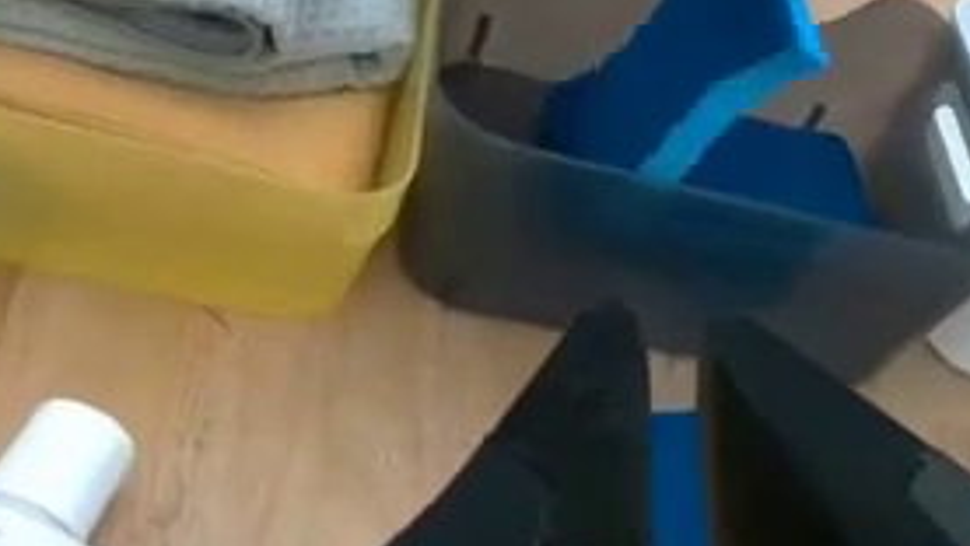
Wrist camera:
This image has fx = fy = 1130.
Q1. After trading the spots of the white cap seen at (57, 470) and the blue sponge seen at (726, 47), which way would the blue sponge have moved in the picture, left or right? Format: JSON
A1. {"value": "left"}

Q2. In a horizontally flipped copy of this photo, which side would the blue sponge be on compared with the white cap seen at (57, 470), left or right? Format: JSON
A2. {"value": "left"}

Q3. Taking image rows numbered from the bottom, is the row of the white cap seen at (57, 470) minus the row of the blue sponge negative or positive? Format: JSON
A3. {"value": "negative"}

